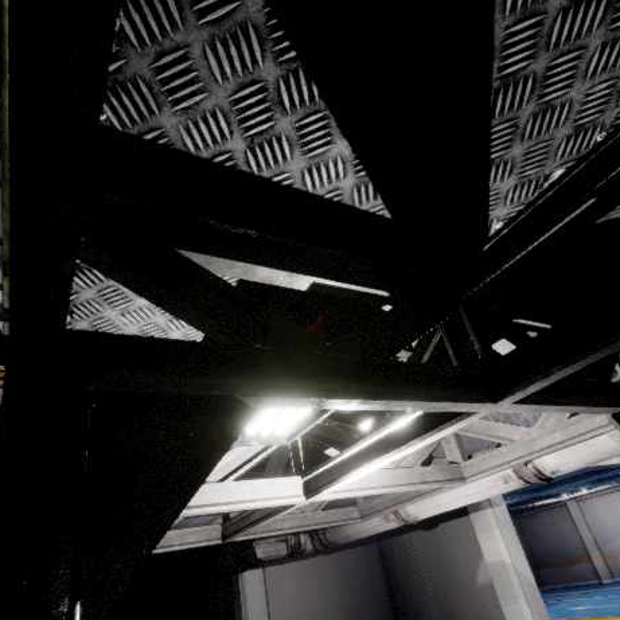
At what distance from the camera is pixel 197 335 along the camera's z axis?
2.58 meters

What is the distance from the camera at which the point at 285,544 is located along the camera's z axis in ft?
22.4

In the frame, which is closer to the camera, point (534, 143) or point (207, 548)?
point (534, 143)

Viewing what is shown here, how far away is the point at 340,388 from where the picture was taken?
5.69 feet

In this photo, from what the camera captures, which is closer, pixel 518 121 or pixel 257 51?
pixel 257 51

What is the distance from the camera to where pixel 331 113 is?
155 centimetres

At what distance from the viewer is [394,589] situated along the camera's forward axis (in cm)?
948

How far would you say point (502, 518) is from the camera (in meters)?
7.47

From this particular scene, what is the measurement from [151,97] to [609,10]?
1.50m

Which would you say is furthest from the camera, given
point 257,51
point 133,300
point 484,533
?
point 484,533

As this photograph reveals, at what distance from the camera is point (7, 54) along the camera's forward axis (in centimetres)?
559

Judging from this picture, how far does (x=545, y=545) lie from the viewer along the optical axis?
22.5 meters

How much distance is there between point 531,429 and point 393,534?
7.12 meters

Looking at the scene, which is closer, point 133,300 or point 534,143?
point 534,143

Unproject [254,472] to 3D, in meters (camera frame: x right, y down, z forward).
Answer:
(-0.72, 2.13, 5.50)

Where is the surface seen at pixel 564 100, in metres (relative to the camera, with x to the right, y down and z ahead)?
(0.98, -0.80, 1.68)

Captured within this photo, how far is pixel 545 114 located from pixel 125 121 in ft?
5.11

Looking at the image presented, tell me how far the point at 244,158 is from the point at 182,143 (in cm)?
22

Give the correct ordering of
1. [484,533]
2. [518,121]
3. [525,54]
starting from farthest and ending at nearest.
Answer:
[484,533] → [518,121] → [525,54]

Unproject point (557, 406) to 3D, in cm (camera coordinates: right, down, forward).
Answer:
(142, 56, 241)

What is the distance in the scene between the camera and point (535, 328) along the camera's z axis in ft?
9.62

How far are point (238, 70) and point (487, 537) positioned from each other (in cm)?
840

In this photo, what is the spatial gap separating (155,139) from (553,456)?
419 centimetres
